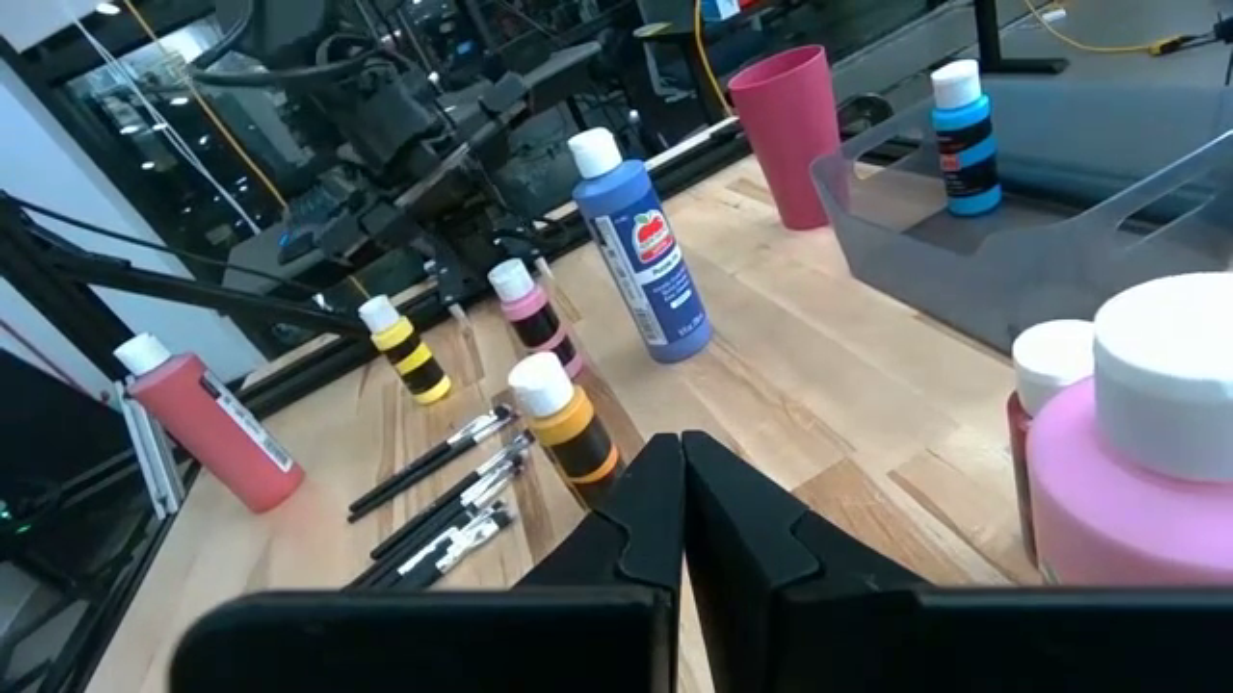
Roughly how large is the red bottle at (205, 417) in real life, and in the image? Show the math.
Actual span ≈ 16.5 cm
Opposite edges: (129, 341), (286, 498)
Span in pixels = √((286 − 129)² + (498 − 341)²) = 222 px
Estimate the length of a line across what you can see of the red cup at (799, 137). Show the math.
Actual span ≈ 14.5 cm
Opposite edges: (772, 56), (827, 222)
Span in pixels = √((827 − 772)² + (222 − 56)²) = 175 px
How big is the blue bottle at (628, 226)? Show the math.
Actual span ≈ 16.5 cm
Opposite edges: (586, 131), (686, 356)
Span in pixels = √((686 − 586)² + (356 − 131)²) = 246 px
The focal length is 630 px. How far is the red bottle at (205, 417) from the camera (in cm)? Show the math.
Depth = focal length × actual span ÷ span in pixels = 630 × 16.5 ÷ 222 = 46.8 cm
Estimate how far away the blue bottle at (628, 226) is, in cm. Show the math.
Depth = focal length × actual span ÷ span in pixels = 630 × 16.5 ÷ 246 = 42.3 cm
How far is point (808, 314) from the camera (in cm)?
43.3
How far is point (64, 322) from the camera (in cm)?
58.4
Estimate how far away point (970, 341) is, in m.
0.348
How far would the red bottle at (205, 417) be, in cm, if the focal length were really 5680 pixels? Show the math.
Depth = focal length × actual span ÷ span in pixels = 5680 × 16.5 ÷ 222 = 422.2 cm
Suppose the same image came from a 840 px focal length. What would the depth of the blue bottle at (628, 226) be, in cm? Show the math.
Depth = focal length × actual span ÷ span in pixels = 840 × 16.5 ÷ 246 = 56.3 cm
